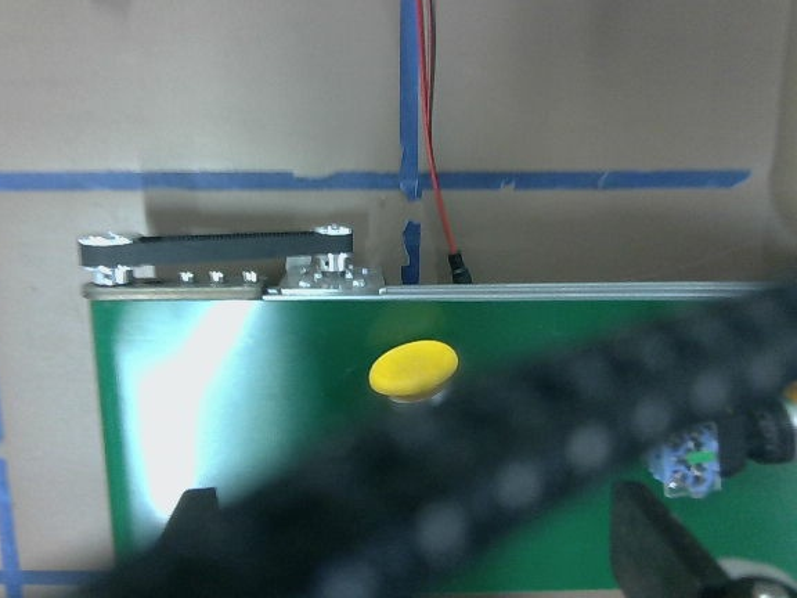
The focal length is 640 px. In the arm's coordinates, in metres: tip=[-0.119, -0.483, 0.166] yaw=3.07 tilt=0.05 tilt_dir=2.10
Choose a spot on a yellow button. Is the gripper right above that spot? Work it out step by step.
Yellow button: pixel (414, 370)
Where the gripper would land: (379, 350)
Offset right in the picture: about 0.016 m
Offset up in the picture: about -0.009 m
Picture right, in the arm's axes = (cos(yaw), sin(yaw)) = (cos(3.07), sin(3.07)) = (-0.997, 0.072)
Picture up, in the arm's axes = (-sin(yaw), cos(yaw)) = (-0.072, -0.997)
Move = offset right * picture right + offset up * picture up = 0.016 * (-0.997, 0.072) + (-0.009) * (-0.072, -0.997) = (-0.015, 0.010) m
Target = tip + move = (-0.119, -0.483) + (-0.015, 0.010) = (-0.134, -0.473) m
Length of the move = sqrt((-0.015)^2 + 0.010^2) = 0.018 m
Lined up (within 0.02 m)? 0.018 < 0.02, so yes
